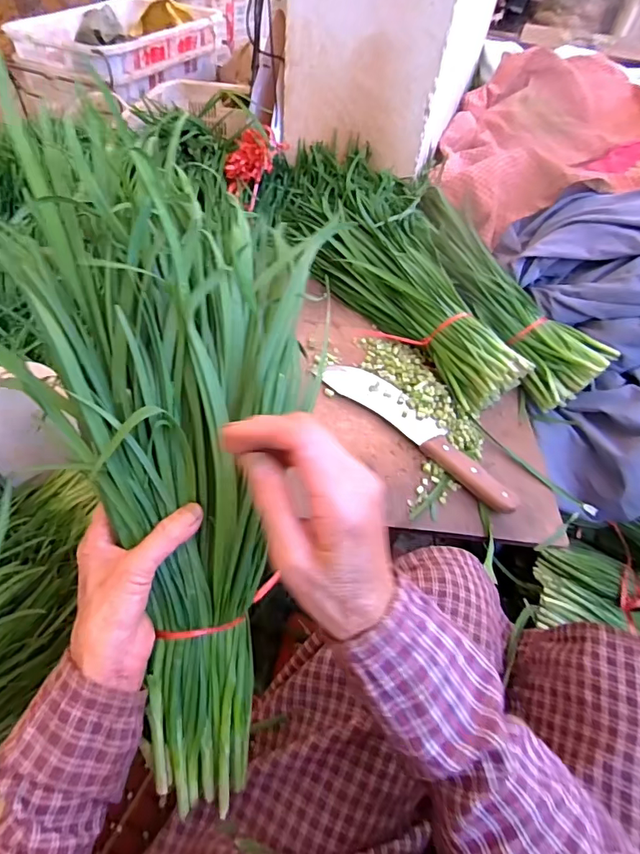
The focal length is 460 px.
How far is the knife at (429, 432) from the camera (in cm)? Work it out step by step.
Edges: (329, 365), (516, 505)
Physical size across the view: about 30.4 cm
Size in pixels = sqrt((516 - 329)^2 + (505 - 365)^2) = 234 px
Distance from the camera = focal length * physical size / size in pixels = 460 * 30.4 / 234 = 59.8 cm
